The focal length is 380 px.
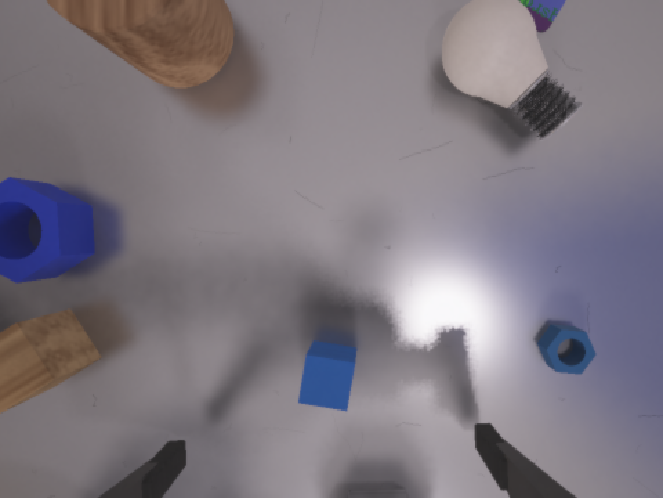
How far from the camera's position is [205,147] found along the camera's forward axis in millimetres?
152

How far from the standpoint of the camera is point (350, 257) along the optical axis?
0.485 feet

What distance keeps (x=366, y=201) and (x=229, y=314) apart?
0.230 ft

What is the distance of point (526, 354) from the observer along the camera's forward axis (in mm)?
142

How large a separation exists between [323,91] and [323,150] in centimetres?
2.2

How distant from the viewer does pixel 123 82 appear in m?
0.154

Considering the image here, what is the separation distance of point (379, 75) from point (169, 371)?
143 millimetres

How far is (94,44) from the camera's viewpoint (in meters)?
0.154

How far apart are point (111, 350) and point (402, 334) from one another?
116 mm

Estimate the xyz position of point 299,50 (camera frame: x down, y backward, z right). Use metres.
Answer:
(-0.076, -0.146, -0.012)

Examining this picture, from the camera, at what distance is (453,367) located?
0.477 ft

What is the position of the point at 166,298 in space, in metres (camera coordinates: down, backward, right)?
(0.020, -0.156, -0.065)

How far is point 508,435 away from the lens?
0.144 m

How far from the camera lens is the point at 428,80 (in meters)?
0.142

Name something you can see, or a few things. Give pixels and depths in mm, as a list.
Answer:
- nut (576, 354): 136 mm
- block (328, 375): 133 mm
- cube (31, 358): 137 mm
- bulb (506, 64): 113 mm
